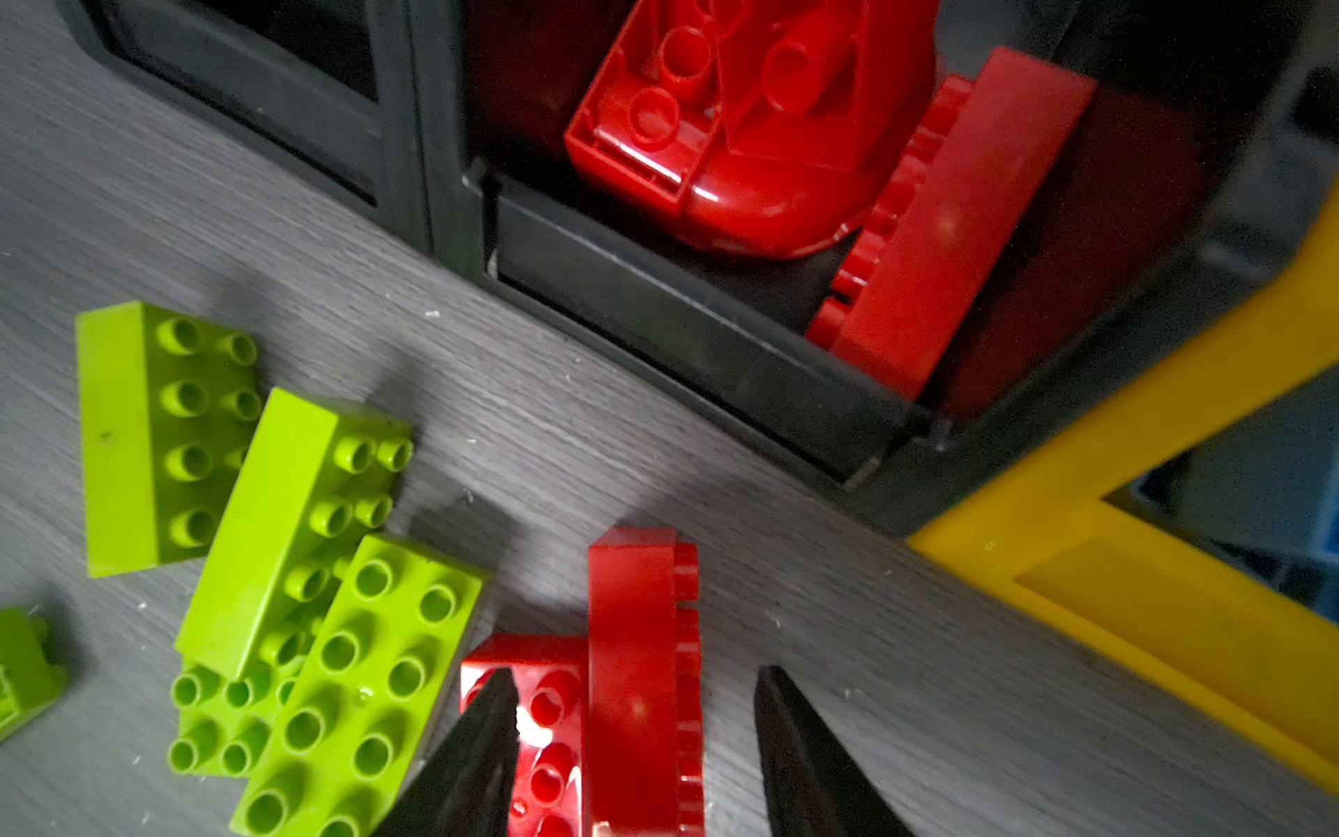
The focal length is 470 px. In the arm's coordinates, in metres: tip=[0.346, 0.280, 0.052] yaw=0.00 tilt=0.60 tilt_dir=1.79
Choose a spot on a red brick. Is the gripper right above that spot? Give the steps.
Red brick: pixel (642, 616)
Where the gripper would land: (641, 678)
Offset right in the image ≈ 0.001 m
Offset up in the image ≈ 0.012 m
Image right, in the arm's axes = (cos(yaw), sin(yaw)) = (cos(0.00), sin(0.00)) = (1.000, 0.000)
Image up, in the arm's axes = (-sin(yaw), cos(yaw)) = (0.000, 1.000)
Move = offset right × image right + offset up × image up = 0.001 × (1.000, 0.000) + 0.012 × (0.000, 1.000) = (0.001, 0.012) m
Target = tip + move = (0.346, 0.280) + (0.001, 0.012) = (0.347, 0.292) m
Distance to move = √(0.001² + 0.012²) = 0.012 m
Lined up (within 0.02 m)? 0.012 < 0.02, so yes
